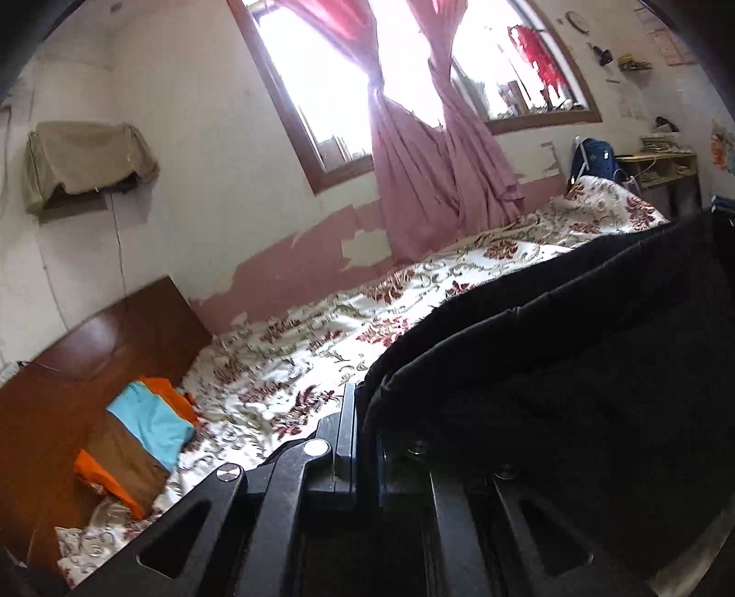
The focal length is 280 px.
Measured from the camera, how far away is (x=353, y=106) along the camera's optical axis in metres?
1.019

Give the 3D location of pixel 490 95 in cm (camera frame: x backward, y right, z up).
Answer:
(-97.2, 63.7, 111.7)

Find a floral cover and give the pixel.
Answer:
(321, 349)

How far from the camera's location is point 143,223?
3.678 feet

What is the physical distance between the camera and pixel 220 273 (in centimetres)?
127.4

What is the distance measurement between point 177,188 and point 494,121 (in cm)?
158.8

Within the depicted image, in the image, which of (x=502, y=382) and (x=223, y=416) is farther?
(x=223, y=416)

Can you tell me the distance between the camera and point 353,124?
106.0 centimetres

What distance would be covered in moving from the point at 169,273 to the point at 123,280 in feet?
1.168

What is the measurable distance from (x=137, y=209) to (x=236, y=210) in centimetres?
63.6

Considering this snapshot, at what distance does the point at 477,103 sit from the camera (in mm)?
972

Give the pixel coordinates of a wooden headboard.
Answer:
[68, 368]

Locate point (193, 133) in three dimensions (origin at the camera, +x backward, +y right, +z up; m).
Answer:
(-0.989, -0.844, 0.925)

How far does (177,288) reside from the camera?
1.285 meters

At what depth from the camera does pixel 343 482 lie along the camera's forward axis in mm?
68

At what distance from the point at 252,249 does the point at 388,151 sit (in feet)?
2.482

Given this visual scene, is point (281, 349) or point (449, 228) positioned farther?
point (449, 228)

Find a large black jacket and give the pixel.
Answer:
(574,368)

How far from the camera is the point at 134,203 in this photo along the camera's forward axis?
1077mm
